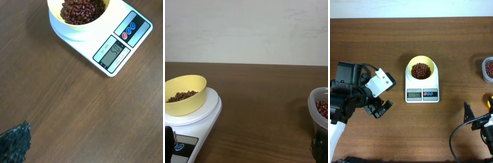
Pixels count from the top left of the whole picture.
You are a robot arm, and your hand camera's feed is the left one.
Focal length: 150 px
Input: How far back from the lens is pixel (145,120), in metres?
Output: about 0.30 m
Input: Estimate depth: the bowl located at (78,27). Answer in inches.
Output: about 11 in
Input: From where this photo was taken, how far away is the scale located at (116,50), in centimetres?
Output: about 31 cm
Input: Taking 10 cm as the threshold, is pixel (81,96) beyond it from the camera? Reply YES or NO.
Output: YES
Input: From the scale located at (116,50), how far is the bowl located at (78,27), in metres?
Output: about 0.10 m
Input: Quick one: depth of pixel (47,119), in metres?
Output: about 0.34 m
